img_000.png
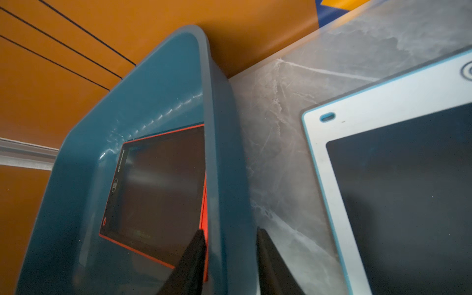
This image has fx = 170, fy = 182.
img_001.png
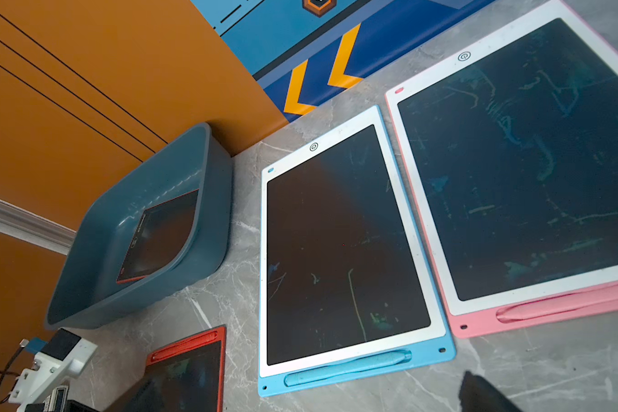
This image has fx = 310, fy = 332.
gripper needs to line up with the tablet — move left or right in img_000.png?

left

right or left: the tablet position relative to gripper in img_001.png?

right

